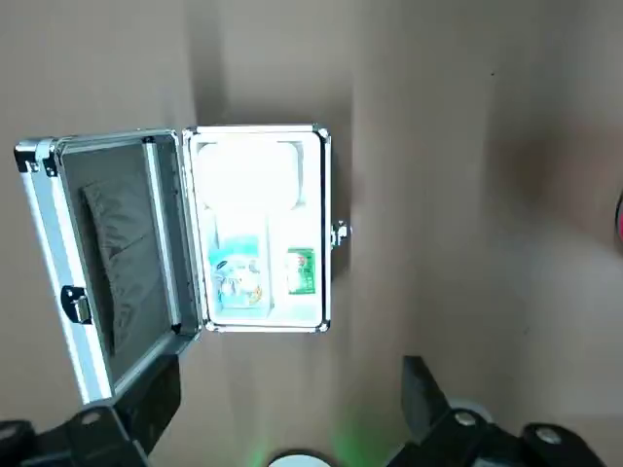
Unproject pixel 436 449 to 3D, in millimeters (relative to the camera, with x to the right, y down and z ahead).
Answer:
(26, 44, 79)

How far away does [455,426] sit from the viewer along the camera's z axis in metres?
0.092

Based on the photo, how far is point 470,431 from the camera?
0.090 metres

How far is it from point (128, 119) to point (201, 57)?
134 millimetres

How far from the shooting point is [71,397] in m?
0.678

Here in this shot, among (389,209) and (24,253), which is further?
(24,253)

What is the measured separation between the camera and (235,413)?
2.228ft

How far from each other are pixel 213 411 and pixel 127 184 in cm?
47.7

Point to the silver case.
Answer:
(257, 196)

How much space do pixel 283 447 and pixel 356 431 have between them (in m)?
0.141

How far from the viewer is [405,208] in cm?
54.7

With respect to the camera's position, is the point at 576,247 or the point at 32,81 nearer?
the point at 32,81

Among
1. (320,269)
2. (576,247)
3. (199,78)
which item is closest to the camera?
(320,269)

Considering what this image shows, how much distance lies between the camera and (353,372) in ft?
2.102

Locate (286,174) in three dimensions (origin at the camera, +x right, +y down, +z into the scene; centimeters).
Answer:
(-3.0, -7.3, 42.8)

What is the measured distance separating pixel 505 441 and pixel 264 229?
15.65 inches

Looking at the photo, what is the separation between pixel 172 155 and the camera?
42.4 centimetres

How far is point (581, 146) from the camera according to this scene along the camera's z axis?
0.510 meters
